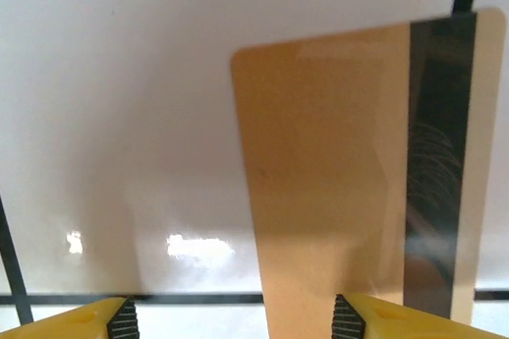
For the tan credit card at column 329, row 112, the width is 54mm.
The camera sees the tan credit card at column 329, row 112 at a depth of 82mm.
